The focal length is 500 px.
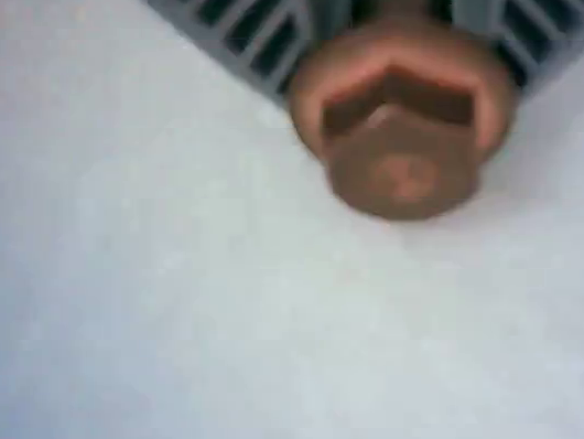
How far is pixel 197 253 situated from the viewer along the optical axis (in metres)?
0.153

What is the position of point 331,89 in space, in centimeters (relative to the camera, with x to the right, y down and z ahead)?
(0.5, -1.8, 7.0)

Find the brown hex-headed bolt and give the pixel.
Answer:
(401, 135)

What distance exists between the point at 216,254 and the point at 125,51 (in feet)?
0.206

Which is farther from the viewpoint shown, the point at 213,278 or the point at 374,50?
the point at 213,278

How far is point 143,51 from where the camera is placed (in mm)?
126

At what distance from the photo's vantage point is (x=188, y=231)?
0.150 metres

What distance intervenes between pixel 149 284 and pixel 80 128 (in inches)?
2.03

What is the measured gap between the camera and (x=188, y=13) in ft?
0.220

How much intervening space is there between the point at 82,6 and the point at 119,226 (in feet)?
0.194

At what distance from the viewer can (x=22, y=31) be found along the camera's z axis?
0.396 ft

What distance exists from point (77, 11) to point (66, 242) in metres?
0.064

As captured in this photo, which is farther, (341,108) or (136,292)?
(136,292)

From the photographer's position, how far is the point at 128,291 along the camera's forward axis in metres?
0.156

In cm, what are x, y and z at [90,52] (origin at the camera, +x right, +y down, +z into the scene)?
(-5.0, -4.2, 12.5)

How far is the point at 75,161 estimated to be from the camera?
136mm

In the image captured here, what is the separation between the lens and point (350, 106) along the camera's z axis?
6.9 cm
